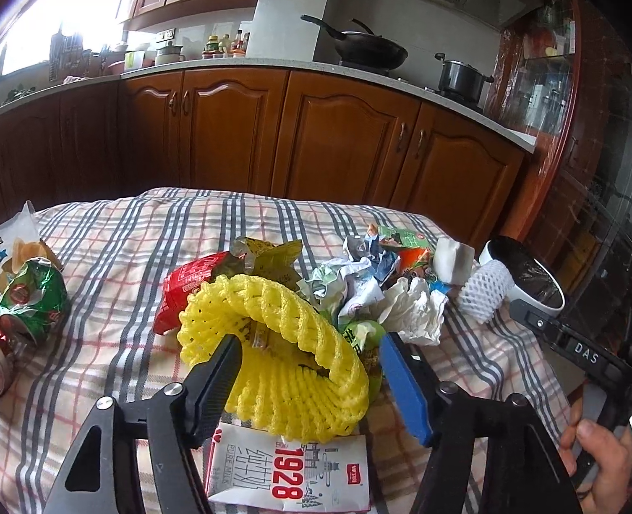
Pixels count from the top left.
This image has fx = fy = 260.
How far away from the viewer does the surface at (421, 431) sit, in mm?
Around 67 millimeters.
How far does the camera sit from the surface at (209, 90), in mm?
814 millimeters, roughly.
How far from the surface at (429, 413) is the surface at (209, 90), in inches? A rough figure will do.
approx 44 inches
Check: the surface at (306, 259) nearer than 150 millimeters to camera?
Nope
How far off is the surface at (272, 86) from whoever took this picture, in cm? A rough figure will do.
The camera is 78 centimeters from the surface at (272, 86).
